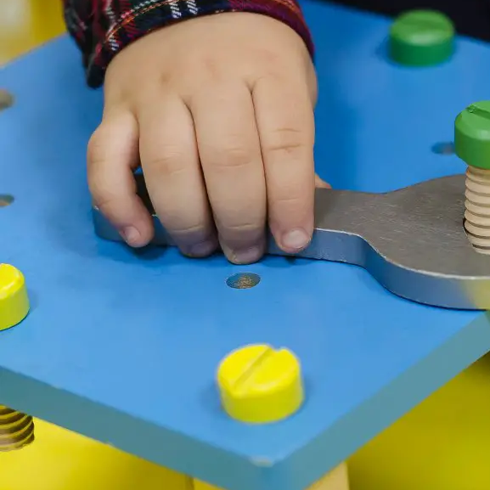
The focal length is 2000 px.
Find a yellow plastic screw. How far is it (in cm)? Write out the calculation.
Location: (260, 384)
Opposite edges: (218, 381), (303, 386)
Span in pixels = √((303 - 218)² + (386 - 381)²) = 85 px
Real span ≈ 2.3 cm
Depth = focal length · real span / span in pixels = 2000 · 2.3 / 85 = 54.1 cm
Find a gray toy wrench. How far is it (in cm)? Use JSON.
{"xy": [430, 239], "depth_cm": 60.2}
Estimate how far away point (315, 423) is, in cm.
54.0
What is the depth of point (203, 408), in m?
0.550
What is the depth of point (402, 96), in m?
0.713
